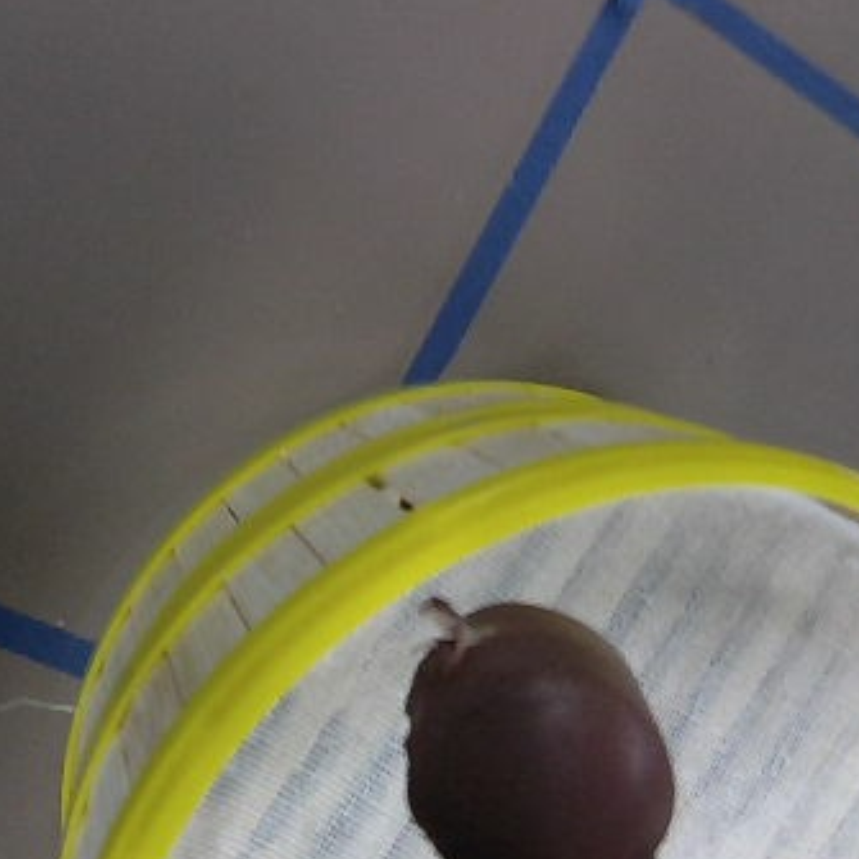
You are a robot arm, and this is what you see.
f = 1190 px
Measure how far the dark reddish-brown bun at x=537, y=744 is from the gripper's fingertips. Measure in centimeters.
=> About 4.2 centimetres.
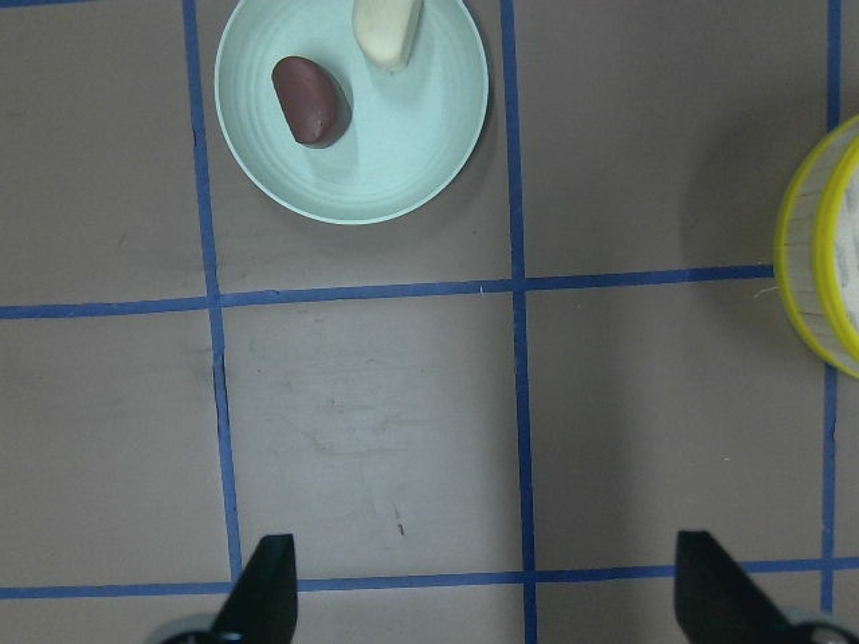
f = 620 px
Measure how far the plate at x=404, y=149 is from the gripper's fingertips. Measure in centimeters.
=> About 36.8 centimetres.
